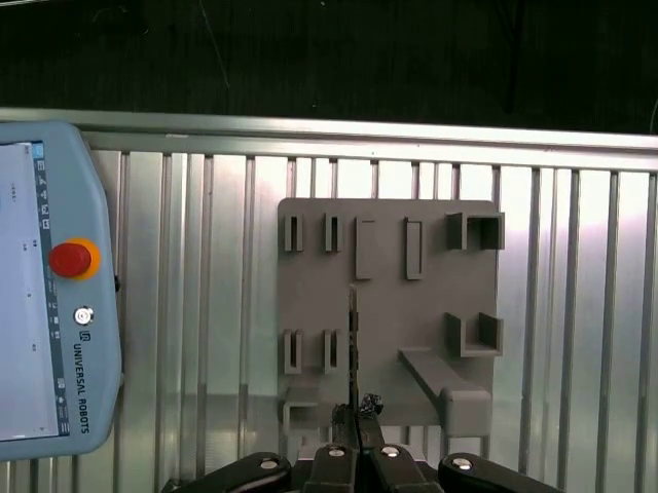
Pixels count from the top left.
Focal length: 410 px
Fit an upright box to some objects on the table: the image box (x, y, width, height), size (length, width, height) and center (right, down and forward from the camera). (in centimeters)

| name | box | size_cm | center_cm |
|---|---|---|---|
| gray plastic fixture board | [278, 199, 227, 239] | [21.3, 20.6, 14.3] | [5.7, 6.4, 31.9] |

